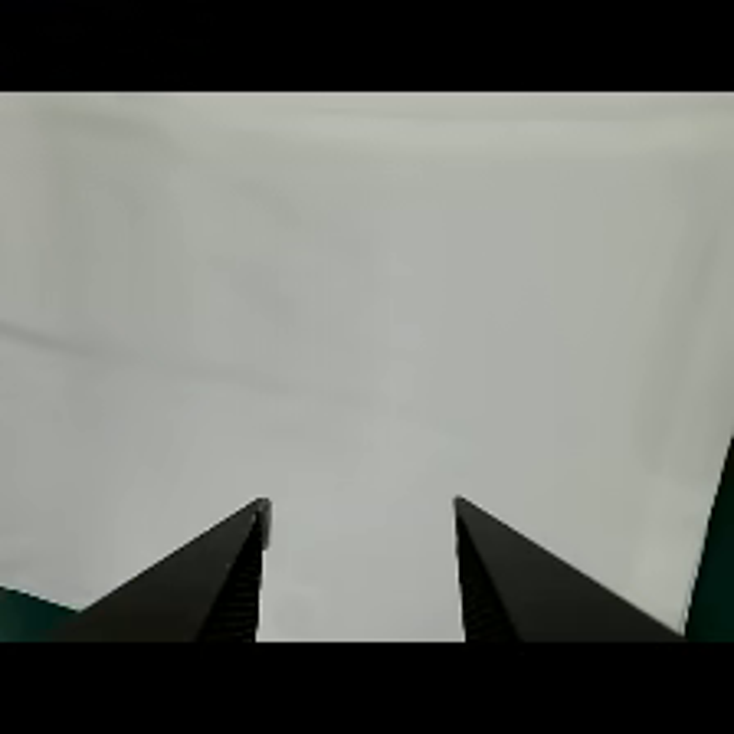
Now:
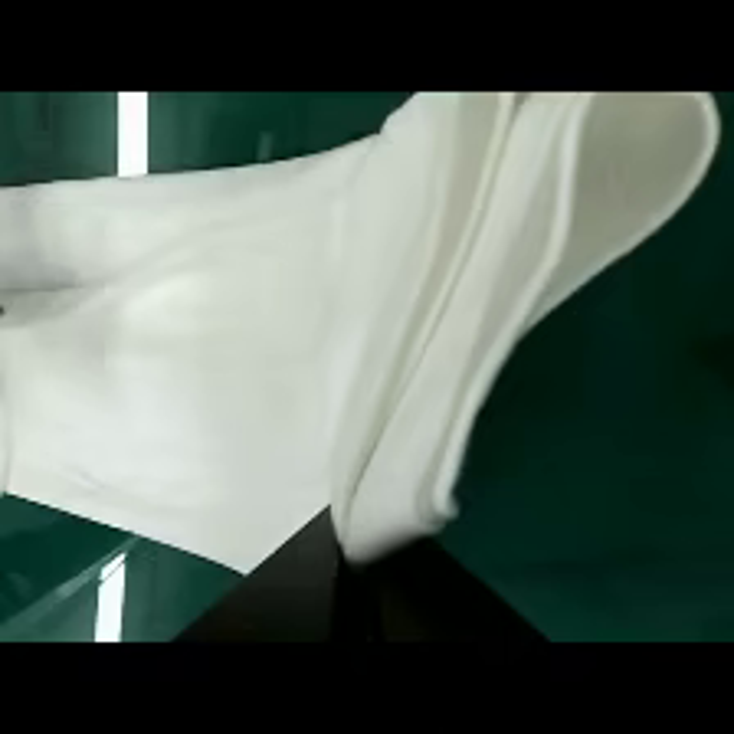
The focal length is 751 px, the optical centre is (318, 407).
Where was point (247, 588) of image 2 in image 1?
on the gripper
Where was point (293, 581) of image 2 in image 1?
on the gripper
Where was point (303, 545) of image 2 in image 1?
on the gripper
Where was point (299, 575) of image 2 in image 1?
on the gripper
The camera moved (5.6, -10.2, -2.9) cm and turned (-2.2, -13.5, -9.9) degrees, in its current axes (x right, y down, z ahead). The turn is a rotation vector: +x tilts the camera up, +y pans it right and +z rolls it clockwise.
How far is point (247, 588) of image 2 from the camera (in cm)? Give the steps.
In image 1: it moves with the camera, so can't triangulate
Depth: about 12.2 cm
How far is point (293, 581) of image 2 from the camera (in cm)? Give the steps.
In image 1: it moves with the camera, so can't triangulate
Depth: about 12.2 cm
